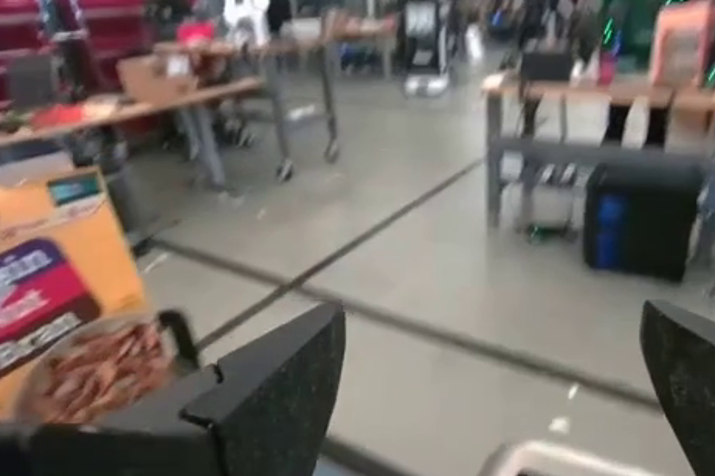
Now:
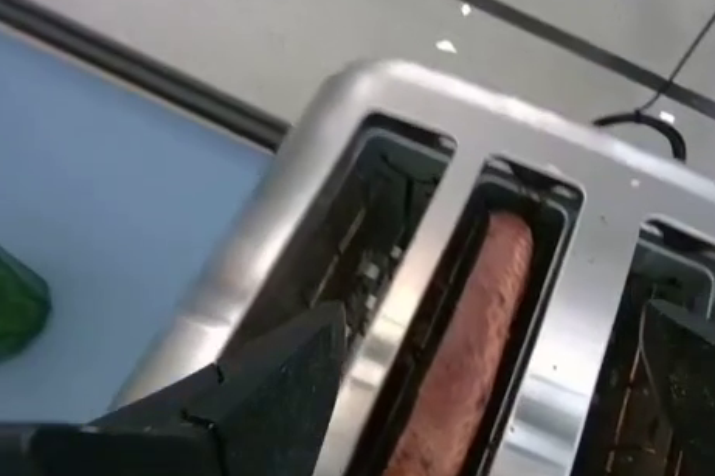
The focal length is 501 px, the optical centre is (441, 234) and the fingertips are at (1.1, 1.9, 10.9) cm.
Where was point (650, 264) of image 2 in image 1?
out of view
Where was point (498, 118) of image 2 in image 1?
[601, 471]
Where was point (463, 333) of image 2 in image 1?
out of view
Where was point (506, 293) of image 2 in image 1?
out of view
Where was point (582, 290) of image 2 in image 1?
out of view
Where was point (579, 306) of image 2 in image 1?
out of view
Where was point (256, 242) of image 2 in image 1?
out of view
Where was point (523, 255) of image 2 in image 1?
out of view
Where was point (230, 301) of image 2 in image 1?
out of view
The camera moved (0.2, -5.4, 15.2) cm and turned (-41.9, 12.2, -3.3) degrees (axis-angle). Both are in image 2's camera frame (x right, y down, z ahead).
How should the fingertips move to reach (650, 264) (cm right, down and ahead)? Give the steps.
In image 1: out of view, so can't triangulate
Estimated depth ≈ 18.1 cm
Right of the camera = (x - centre x) · depth / focal length = (650 - 441) · 18.1 / 501 = 7.6 cm
Down from the camera = (y - centre y) · depth / focal length = (264 - 234) · 18.1 / 501 = 1.1 cm
From the fingertips = (right, down, depth) - fingertips = (7.6, 1.1, 18.1) - (1.1, 1.9, 10.9) = (6.5, -0.8, 7.2) cm
Is that point where the fingertips would close? no
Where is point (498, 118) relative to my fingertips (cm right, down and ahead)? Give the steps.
In image 1: (601, 471)
Lens distortion: small, but the point shifts too little to triangulate reliably
Estimated depth ≈ 18.1 cm
Right of the camera = (x - centre x) · depth / focal length = (498 - 441) · 18.1 / 501 = 2.1 cm
Down from the camera = (y - centre y) · depth / focal length = (118 - 234) · 18.1 / 501 = -4.2 cm
From the fingertips = (right, down, depth) - fingertips = (2.1, -4.2, 18.1) - (1.1, 1.9, 10.9) = (1.0, -6.1, 7.2) cm
Is that point where the fingertips would close? no
